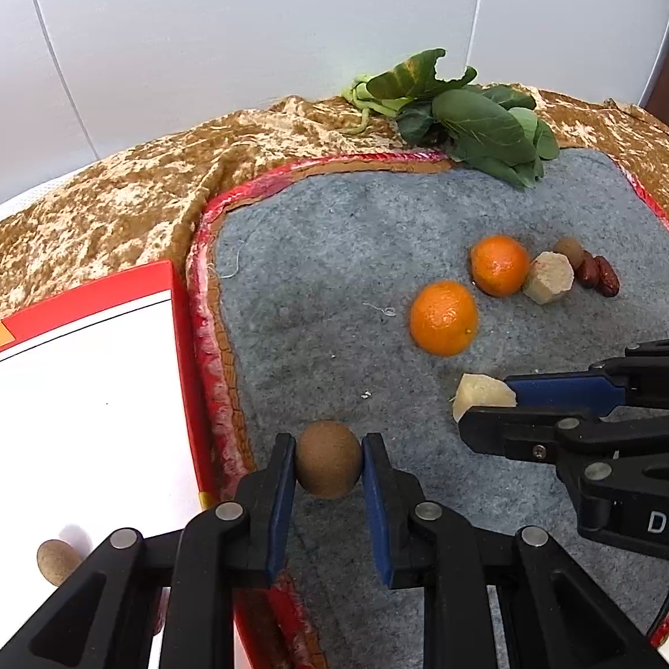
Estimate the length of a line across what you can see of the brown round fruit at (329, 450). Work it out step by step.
Real size ≈ 2.7 cm
Edge pixels: (329, 419), (329, 499)
Size in the image = 499 − 419 = 80 px
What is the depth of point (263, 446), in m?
0.15
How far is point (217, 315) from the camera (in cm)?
16.7
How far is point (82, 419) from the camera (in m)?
0.15
